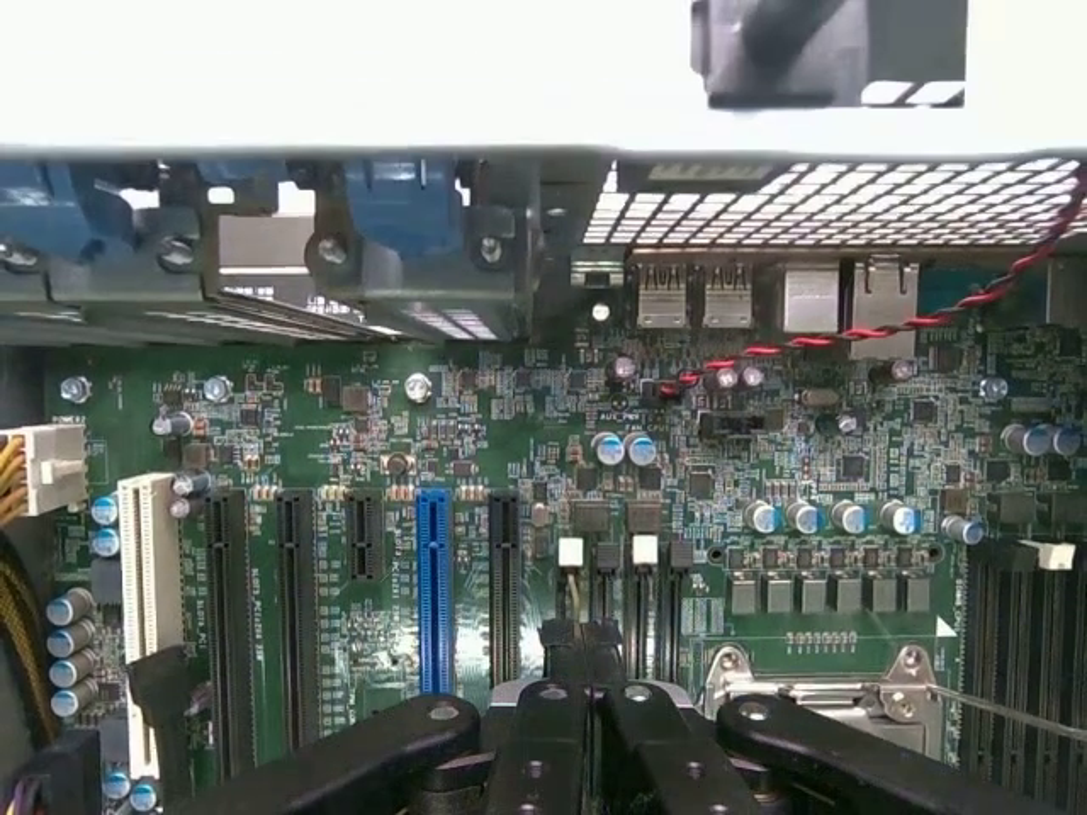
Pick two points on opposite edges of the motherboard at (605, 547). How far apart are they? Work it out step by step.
Real size ~ 30.3 cm
Edge pixels: (56, 578), (1064, 522)
Size in the image = sqrt((1064 - 56)**2 + (578 - 522)**2) = 1010 px
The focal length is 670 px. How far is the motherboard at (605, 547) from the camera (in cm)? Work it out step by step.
Depth = focal length * real size / size in the image = 670 * 30.3 / 1010 = 20.1 cm
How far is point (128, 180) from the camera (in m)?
0.078
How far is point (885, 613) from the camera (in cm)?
20.3
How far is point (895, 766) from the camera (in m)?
0.082
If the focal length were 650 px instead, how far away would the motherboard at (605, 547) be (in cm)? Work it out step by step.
Depth = focal length * real size / size in the image = 650 * 30.3 / 1010 = 19.5 cm
